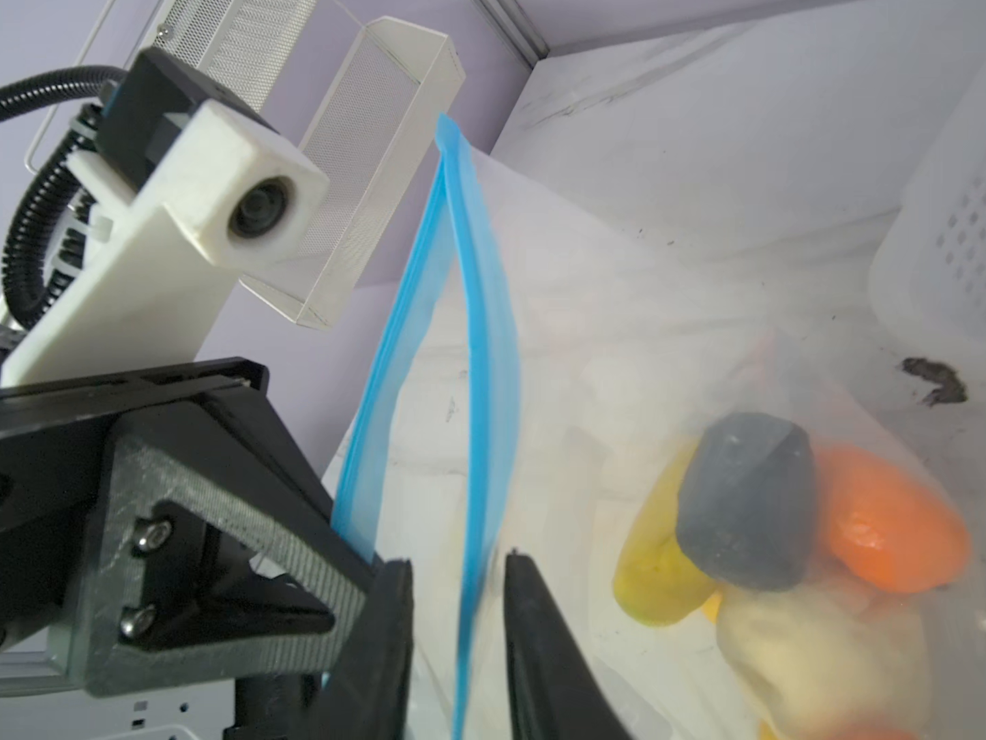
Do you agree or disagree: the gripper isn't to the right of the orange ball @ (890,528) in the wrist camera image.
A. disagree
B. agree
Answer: B.
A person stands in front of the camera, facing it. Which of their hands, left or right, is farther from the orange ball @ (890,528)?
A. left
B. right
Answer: B.
